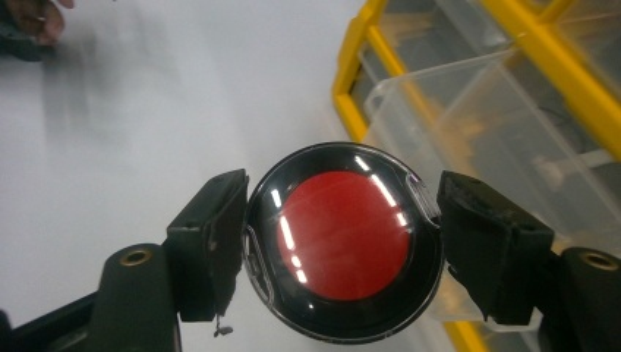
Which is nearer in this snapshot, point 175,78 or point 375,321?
point 375,321

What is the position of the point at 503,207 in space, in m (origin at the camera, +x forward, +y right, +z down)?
(0.071, 0.043, 0.007)

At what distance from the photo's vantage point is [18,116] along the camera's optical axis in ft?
1.046

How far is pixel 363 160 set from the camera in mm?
92

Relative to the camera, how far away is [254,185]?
1.084ft

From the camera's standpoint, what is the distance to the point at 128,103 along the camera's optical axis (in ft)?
1.143

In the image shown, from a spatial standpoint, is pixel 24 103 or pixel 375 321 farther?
pixel 24 103

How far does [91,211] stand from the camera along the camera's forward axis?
11.41 inches

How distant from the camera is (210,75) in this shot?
0.387 metres

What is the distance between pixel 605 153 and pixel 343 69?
24.6cm

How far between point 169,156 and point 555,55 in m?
0.322

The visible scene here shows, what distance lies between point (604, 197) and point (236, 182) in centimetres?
16.5

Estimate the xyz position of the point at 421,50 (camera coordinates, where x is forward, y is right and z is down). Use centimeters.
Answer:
(25.5, 8.9, -10.0)

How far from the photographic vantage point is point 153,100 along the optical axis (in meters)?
0.356

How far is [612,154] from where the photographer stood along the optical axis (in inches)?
5.98

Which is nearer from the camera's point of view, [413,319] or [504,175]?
[413,319]

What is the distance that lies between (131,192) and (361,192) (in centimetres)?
28.6

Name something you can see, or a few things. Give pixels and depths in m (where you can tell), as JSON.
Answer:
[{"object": "clear drawer", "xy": [504, 147]}, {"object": "red disc", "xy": [344, 242], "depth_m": 0.081}]
